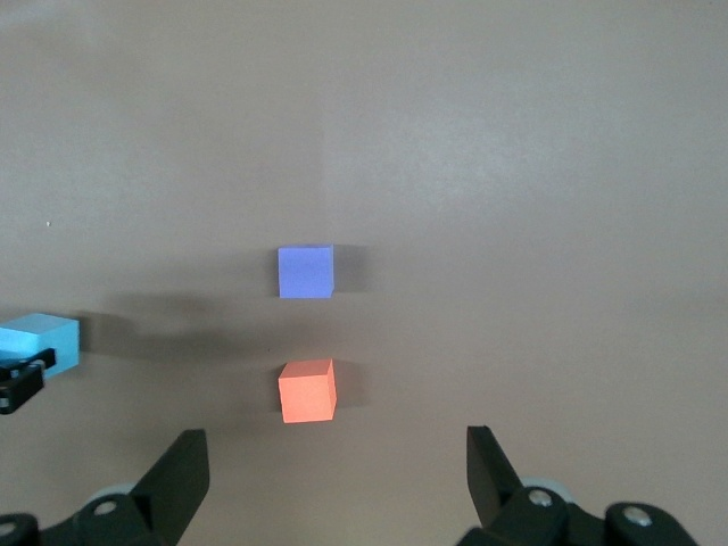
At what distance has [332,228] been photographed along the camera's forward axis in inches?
22.43

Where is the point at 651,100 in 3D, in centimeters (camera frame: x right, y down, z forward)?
(34.8, -21.3, 53.3)

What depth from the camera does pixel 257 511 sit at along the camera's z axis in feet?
2.105

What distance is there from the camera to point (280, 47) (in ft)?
1.754

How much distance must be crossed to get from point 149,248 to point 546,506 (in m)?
0.588

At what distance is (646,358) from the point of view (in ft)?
1.927

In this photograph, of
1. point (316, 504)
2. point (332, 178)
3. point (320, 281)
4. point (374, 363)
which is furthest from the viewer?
point (316, 504)

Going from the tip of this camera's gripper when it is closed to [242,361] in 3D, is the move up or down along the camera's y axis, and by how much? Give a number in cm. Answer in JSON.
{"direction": "down", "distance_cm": 5.9}

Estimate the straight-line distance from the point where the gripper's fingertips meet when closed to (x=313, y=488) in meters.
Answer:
0.535

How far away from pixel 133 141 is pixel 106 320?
24.3 centimetres

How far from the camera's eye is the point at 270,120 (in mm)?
549

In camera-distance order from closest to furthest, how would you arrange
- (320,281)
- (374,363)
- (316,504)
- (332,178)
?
(320,281), (332,178), (374,363), (316,504)

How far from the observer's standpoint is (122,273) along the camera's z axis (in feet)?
1.924

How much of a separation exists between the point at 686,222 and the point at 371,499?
567 millimetres

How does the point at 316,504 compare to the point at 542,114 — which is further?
the point at 316,504

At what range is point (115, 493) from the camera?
0.351ft

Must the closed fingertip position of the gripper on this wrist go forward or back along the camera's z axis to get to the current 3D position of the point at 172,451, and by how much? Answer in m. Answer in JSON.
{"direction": "back", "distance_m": 0.032}

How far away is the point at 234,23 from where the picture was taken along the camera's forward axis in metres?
0.531

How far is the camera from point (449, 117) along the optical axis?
1.783ft

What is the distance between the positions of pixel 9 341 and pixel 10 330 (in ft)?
0.044

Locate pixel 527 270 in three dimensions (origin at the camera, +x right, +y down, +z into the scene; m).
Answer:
(0.209, -0.006, 0.572)

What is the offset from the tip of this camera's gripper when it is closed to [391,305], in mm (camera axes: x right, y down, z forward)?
(44, -19, 421)

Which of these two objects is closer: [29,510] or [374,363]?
[374,363]

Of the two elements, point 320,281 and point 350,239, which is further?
point 350,239

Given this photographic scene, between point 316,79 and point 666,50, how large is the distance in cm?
42.2

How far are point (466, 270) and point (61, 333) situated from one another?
521 mm

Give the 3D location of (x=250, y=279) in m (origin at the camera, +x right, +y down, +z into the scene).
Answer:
(-0.154, 0.006, 0.584)
